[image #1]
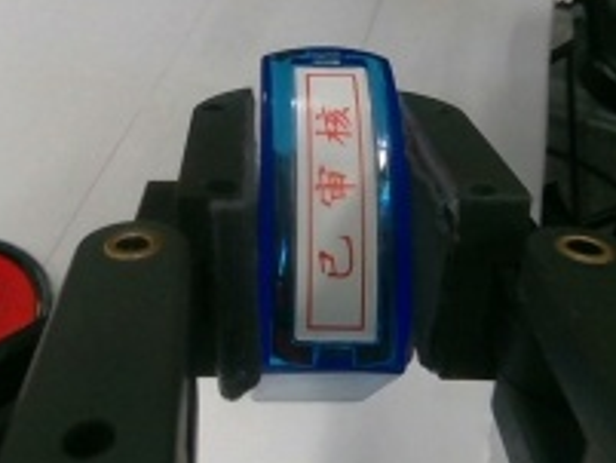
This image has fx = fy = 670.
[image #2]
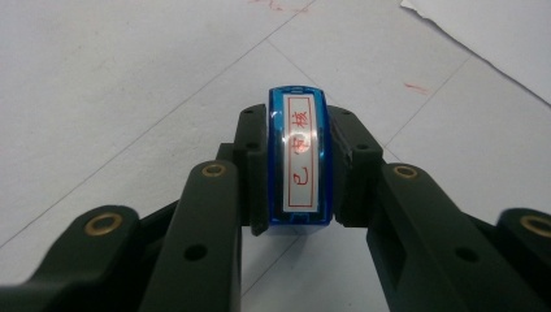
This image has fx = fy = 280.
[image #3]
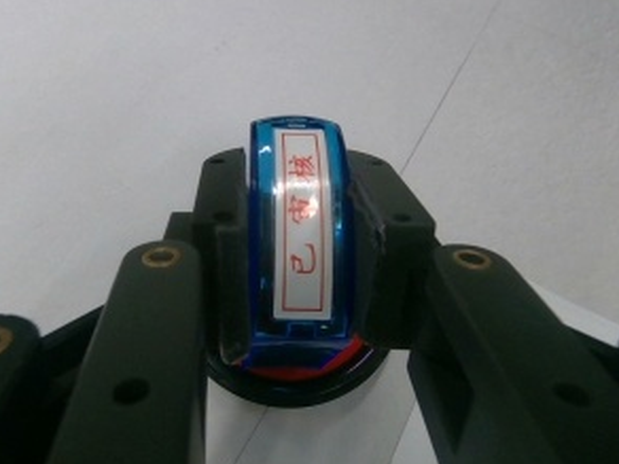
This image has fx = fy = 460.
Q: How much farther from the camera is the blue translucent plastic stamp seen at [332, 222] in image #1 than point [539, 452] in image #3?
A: 0.05 m
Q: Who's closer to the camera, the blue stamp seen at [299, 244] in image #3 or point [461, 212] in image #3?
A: the blue stamp seen at [299, 244] in image #3
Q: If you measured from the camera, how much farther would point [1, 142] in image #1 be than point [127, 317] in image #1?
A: ~0.23 m
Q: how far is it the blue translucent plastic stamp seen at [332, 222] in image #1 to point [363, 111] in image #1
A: ~0.02 m
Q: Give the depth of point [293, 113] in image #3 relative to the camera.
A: ~0.17 m
